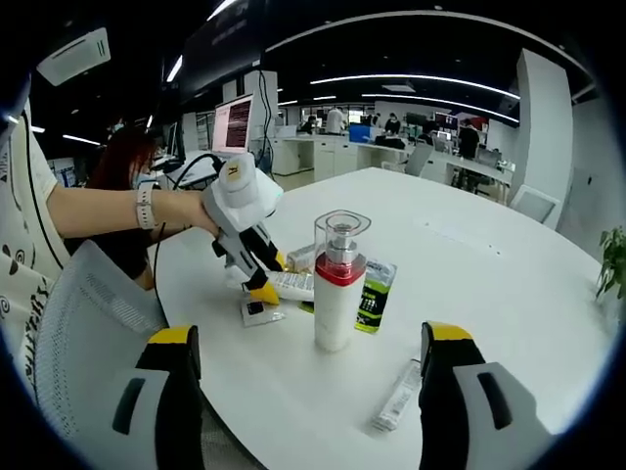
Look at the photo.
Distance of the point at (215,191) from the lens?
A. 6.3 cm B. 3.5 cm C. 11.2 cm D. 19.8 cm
D

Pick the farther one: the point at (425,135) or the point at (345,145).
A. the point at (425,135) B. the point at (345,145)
A

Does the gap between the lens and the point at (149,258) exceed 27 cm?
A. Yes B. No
A

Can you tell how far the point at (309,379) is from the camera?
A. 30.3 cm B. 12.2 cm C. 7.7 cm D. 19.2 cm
D

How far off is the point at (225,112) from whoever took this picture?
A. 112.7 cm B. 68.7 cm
B

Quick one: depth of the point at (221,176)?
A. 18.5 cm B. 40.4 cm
A

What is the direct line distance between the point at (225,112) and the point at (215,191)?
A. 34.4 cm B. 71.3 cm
B

